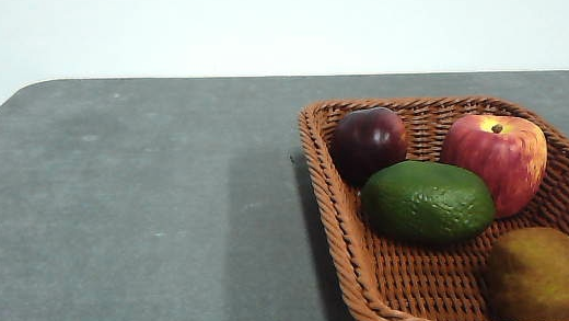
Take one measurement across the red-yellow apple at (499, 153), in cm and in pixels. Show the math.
True span ≈ 7.1 cm
Endpoints: (462, 117), (537, 190)
Span in pixels = √((537 - 462)² + (190 - 117)²) = 105 px
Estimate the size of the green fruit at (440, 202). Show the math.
True span ≈ 8.2 cm
Endpoints: (362, 202), (492, 202)
Span in pixels = 492 - 362 = 130 px
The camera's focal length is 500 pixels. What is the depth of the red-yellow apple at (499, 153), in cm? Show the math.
Depth = focal length · true span / span in pixels = 500 · 7.1 / 105 = 33.8 cm
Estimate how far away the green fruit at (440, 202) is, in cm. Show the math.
Depth = focal length · true span / span in pixels = 500 · 8.2 / 130 = 31.5 cm
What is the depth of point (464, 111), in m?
0.435
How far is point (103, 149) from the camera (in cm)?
48.9
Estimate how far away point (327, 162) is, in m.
0.336
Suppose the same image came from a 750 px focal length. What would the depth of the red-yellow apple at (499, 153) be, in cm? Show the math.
Depth = focal length · true span / span in pixels = 750 · 7.1 / 105 = 50.7 cm
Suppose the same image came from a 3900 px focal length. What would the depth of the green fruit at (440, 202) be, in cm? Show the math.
Depth = focal length · true span / span in pixels = 3900 · 8.2 / 130 = 246.0 cm
